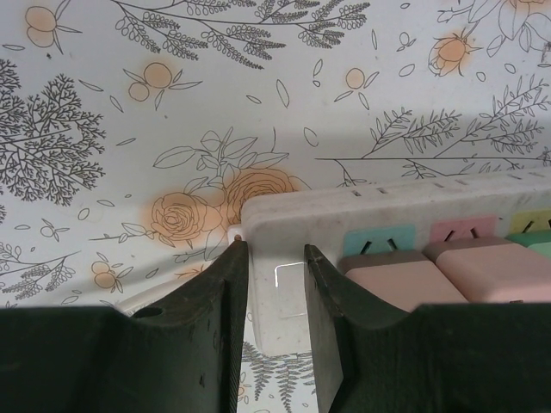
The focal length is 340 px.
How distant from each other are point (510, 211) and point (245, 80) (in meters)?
0.139

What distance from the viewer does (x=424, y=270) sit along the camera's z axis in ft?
0.464

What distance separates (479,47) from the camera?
162 millimetres

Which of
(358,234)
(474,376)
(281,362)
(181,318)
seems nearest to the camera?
(474,376)

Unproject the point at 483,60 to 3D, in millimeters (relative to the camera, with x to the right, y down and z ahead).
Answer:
(104, -72, 164)

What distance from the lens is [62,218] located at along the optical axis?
16.2 cm

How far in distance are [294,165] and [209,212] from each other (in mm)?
49

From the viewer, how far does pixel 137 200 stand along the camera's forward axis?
165mm

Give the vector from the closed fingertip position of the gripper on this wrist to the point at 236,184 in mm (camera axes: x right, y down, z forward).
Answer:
(-19, -30, 19)

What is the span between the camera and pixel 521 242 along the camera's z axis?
0.518 feet

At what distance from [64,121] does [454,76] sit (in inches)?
7.27

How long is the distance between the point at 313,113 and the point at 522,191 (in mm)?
105

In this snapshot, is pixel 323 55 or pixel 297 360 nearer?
pixel 323 55

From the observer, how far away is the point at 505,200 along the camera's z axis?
157 mm

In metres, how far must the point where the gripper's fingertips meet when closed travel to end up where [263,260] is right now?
0.007

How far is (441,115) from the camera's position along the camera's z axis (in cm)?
17.1

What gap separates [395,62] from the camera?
0.520ft

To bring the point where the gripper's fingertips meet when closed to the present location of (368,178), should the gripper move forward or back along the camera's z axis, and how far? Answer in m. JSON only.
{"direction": "forward", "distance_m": 0.028}

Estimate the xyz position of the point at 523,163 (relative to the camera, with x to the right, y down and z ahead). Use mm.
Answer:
(140, -25, 186)

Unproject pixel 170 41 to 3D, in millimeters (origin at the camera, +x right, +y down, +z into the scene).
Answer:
(-43, -71, 143)

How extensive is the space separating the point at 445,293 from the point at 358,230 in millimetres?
43

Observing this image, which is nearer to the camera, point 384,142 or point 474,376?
point 474,376

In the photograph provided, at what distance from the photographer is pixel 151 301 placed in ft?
0.598

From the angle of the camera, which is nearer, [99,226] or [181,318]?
[181,318]

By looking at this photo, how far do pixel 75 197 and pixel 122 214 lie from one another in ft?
0.074

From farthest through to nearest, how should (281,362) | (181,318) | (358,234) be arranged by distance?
(281,362)
(358,234)
(181,318)

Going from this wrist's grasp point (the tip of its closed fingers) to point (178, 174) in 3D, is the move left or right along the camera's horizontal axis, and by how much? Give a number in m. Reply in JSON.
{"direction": "left", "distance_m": 0.046}
